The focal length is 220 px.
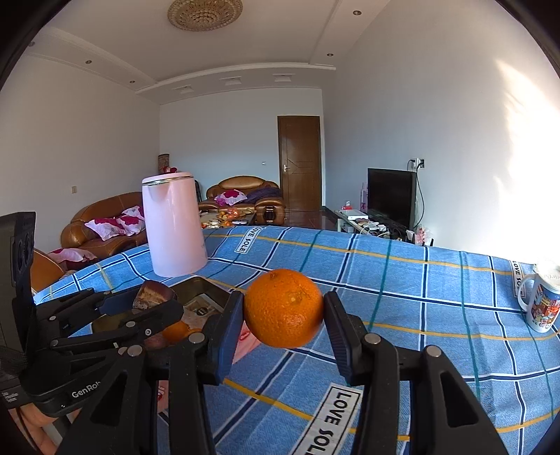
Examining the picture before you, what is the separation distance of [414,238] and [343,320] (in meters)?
1.480

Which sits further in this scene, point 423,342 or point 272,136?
point 272,136

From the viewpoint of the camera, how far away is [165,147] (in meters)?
3.796

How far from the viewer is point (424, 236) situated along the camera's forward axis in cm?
130.3

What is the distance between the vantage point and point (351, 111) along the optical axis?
251.8cm

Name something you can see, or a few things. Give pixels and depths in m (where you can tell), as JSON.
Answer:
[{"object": "counter", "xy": [438, 315], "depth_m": 0.250}, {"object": "printed mug", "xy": [541, 303]}]

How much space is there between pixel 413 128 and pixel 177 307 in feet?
6.294

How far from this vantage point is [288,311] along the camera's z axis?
0.334 ft

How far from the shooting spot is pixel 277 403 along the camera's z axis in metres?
0.161

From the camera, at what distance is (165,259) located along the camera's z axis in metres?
0.405

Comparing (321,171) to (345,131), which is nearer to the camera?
(345,131)

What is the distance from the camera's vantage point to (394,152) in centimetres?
170.7

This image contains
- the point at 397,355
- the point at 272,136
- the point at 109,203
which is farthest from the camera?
the point at 272,136

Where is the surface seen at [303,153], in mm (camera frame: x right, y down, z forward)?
(430, -1804, 4162)

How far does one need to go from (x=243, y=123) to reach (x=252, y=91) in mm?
748

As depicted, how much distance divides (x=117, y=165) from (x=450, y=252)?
3.971m

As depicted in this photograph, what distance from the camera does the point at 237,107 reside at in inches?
145.68

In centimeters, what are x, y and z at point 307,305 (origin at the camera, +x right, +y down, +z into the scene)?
(1.2, 3.2, 10.5)
